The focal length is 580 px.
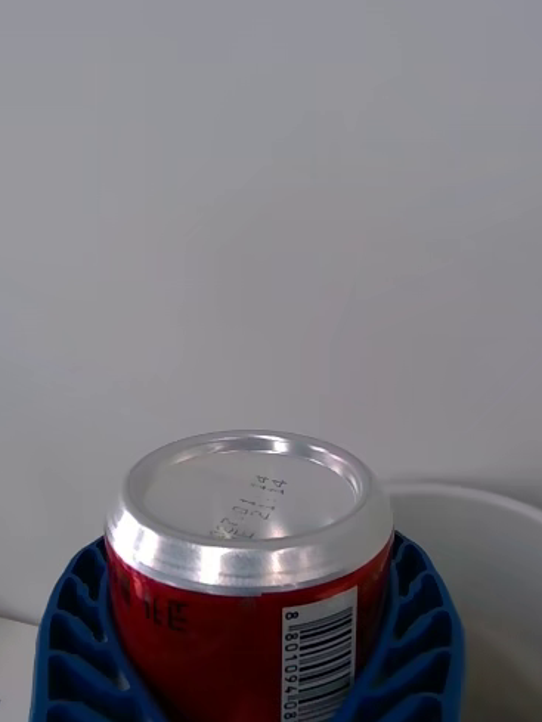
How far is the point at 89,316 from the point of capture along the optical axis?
0.351 metres

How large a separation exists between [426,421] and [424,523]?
0.187 feet

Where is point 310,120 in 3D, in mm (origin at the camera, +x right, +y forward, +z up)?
(18, 262, 110)

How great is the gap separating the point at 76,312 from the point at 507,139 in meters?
0.253

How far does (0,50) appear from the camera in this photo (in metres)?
0.291

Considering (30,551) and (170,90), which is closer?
(170,90)

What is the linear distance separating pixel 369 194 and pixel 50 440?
0.931ft

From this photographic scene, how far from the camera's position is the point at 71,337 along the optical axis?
1.190ft

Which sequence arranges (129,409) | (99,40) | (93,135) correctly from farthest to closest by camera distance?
(129,409)
(93,135)
(99,40)

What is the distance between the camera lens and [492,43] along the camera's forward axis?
0.751 feet

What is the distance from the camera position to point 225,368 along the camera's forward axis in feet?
1.106

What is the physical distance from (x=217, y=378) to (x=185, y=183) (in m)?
0.113

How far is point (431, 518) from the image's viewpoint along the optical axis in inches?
12.52

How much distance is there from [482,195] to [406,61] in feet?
0.215

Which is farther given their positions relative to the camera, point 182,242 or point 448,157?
point 182,242

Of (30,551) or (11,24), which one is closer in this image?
(11,24)

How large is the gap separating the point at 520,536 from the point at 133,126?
0.926ft

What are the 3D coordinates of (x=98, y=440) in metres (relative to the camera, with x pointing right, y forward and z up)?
(-0.120, 0.397, -0.055)

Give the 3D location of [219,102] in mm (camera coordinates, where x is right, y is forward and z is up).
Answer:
(-25, 270, 123)

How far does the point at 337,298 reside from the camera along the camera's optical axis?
29.7cm

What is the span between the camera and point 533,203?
25.0cm

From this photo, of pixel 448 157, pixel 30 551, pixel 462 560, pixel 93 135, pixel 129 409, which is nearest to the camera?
pixel 448 157

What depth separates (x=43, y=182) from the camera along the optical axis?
0.318 m
